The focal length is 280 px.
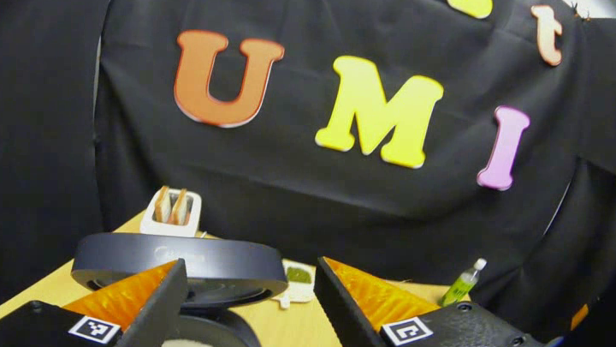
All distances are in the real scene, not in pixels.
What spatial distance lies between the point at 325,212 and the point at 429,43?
2.114 ft

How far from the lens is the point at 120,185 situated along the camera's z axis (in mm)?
797

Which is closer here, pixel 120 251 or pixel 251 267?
pixel 120 251

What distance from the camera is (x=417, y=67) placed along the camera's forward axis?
679mm

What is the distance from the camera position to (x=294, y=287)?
0.594 metres

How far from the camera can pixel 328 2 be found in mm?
615

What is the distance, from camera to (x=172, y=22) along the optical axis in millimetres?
621

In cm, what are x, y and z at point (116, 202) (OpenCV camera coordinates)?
(-69.0, 14.1, 82.0)

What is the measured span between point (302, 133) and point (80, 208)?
0.847m

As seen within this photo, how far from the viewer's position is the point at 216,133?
2.451 feet

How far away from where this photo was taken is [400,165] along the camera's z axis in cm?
78.7

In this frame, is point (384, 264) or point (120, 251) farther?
point (384, 264)

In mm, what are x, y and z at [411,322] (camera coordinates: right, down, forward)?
(40, 62, 81)

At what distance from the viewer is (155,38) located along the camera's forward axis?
631 mm

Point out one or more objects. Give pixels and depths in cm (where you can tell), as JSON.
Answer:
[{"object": "wooden table", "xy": [297, 343], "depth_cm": 44.5}, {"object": "rice cooker", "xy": [194, 343]}, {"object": "small white dish", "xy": [299, 278], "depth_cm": 63.0}, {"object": "green bottle", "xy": [463, 283], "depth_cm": 55.4}, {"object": "white toaster", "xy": [171, 212], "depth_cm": 55.0}]

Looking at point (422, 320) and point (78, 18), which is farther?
point (78, 18)

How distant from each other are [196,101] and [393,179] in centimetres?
64.2

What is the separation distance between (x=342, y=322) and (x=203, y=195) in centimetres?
77.0
